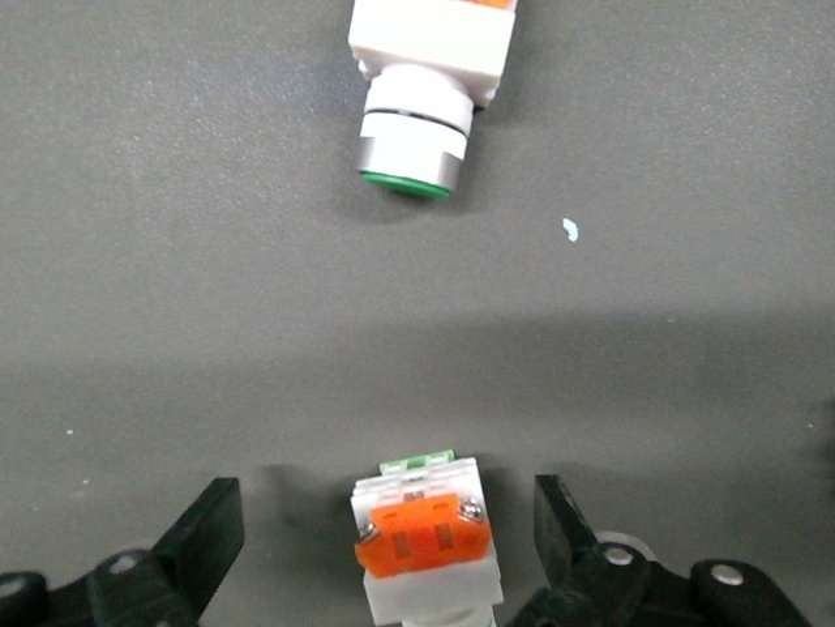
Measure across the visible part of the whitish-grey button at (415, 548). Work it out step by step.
Actual span ≈ 3.6 cm
Edges: (358, 560), (491, 533)
Span in the image = √((491 − 358)² + (560 − 533)²) = 136 px
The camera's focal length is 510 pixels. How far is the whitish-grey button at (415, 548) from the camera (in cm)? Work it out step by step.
Distance from the camera = focal length × actual span ÷ span in the image = 510 × 3.6 ÷ 136 = 13.5 cm
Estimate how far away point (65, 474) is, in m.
0.165
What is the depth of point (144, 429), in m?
0.162
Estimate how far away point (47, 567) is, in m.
0.171
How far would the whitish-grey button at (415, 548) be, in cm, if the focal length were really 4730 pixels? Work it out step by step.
Distance from the camera = focal length × actual span ÷ span in the image = 4730 × 3.6 ÷ 136 = 125.2 cm
